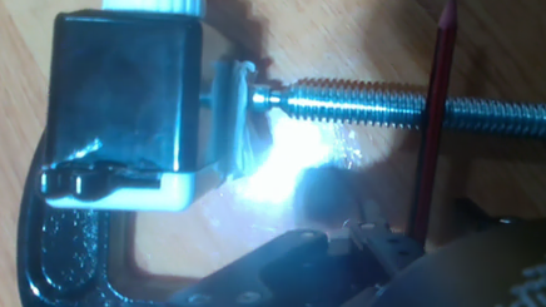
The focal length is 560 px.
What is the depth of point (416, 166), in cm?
24.1
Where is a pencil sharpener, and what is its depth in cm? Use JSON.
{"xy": [147, 133], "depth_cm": 16.2}
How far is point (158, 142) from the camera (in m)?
0.16
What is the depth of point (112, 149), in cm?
16.1
